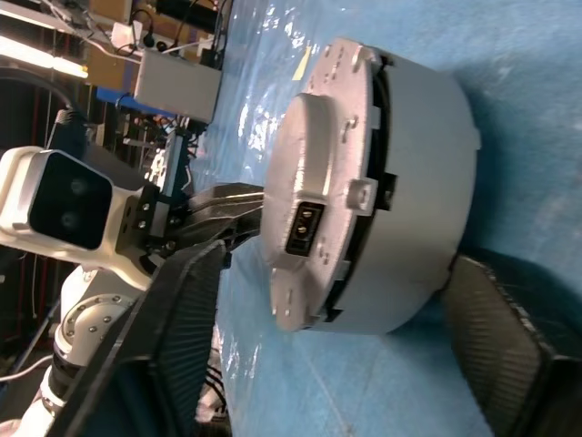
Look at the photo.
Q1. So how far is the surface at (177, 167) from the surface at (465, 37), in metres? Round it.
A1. 0.15

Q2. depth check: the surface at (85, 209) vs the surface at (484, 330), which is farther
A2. surface at (85, 209)

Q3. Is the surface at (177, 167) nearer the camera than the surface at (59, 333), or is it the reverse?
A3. surface at (177, 167)

